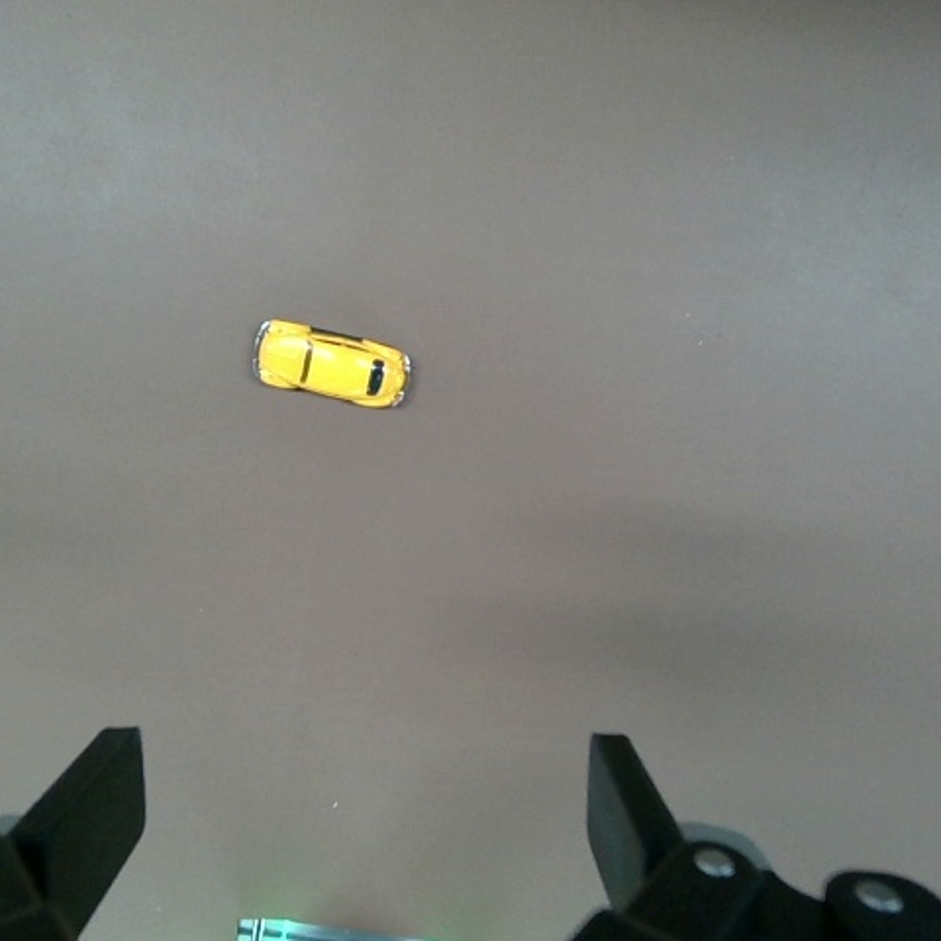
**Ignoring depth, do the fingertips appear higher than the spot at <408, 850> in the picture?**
yes

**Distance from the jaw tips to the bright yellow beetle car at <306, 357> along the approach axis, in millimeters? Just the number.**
382

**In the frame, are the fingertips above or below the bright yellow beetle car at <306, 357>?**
below

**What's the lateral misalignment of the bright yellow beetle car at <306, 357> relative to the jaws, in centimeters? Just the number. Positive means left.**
6.7

